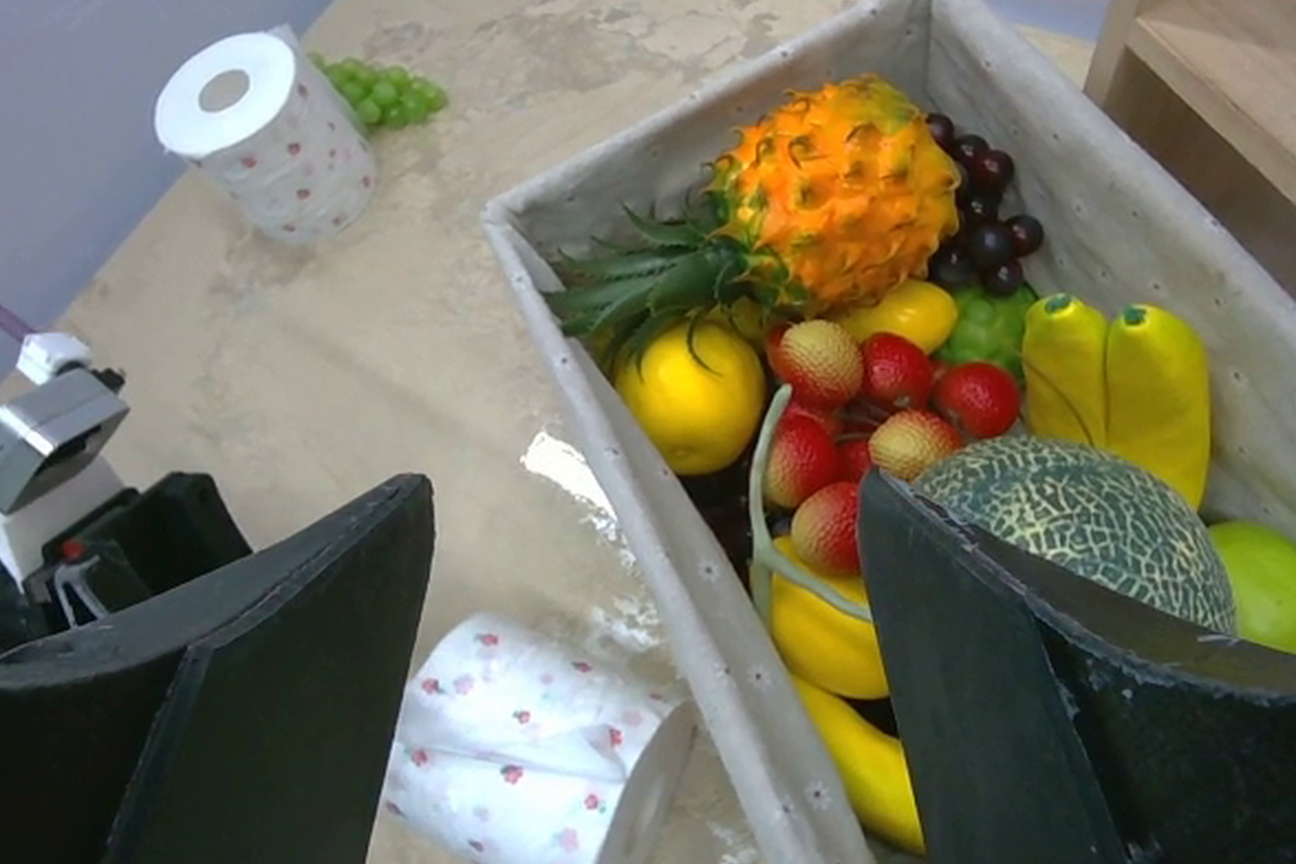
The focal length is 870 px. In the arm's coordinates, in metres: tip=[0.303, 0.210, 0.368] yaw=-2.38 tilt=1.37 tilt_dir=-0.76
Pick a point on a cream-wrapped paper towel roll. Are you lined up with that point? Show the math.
Cream-wrapped paper towel roll: pixel (536, 763)
Spot straight below the gripper: (773, 685)
Error right in the picture: about -0.105 m
Error up in the picture: about -0.025 m
Picture right, in the arm's axes = (cos(yaw), sin(yaw)) = (cos(-2.38), sin(-2.38)) = (-0.724, -0.690)
Picture up, in the arm's axes = (-sin(yaw), cos(yaw)) = (0.690, -0.724)
Move = error right * picture right + error up * picture up = -0.105 * (-0.724, -0.690) + (-0.025) * (0.690, -0.724) = (0.059, 0.091) m
New position = tip + move = (0.303, 0.210) + (0.059, 0.091) = (0.362, 0.301) m
Distance to move = sqrt(0.059^2 + 0.091^2) = 0.108 m
Lined up (within 0.02 m)? 0.108 >= 0.02, so no
